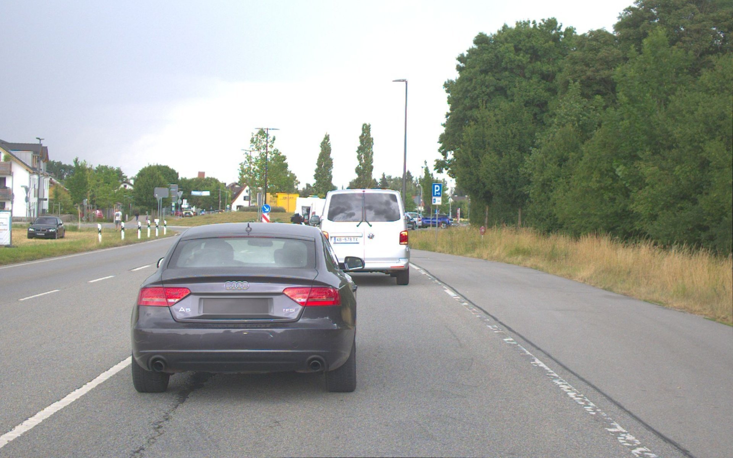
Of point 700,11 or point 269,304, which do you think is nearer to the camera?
point 269,304

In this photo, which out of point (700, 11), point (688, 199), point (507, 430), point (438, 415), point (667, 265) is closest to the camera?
point (507, 430)

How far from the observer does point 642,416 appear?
9.84 meters

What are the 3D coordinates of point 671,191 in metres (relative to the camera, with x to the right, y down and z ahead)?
(9.34, -1.01, 39.71)

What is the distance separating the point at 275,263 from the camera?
10.2 m

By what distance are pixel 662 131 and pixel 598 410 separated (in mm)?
34289

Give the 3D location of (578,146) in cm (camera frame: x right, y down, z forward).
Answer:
(903, -325, 5510)

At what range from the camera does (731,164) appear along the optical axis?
114ft

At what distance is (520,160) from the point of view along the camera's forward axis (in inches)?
2508

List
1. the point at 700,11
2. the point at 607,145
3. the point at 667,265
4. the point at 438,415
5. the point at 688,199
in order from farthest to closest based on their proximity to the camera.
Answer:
the point at 700,11
the point at 607,145
the point at 688,199
the point at 667,265
the point at 438,415

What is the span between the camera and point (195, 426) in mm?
9291

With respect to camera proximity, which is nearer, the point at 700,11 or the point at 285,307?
the point at 285,307

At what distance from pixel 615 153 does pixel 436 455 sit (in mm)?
37630

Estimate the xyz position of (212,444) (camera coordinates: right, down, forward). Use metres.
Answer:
(-1.01, 1.45, 8.68)

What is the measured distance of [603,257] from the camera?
34.5m

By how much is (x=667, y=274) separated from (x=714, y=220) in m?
10.3

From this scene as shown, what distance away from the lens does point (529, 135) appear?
6397cm

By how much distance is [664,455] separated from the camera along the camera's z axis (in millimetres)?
8212

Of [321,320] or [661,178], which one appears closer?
[321,320]

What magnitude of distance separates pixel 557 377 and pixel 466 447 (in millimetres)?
3773

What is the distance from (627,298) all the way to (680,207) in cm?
1554

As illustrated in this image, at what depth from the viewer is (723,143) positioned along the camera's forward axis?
3753 cm

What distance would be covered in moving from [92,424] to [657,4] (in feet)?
190
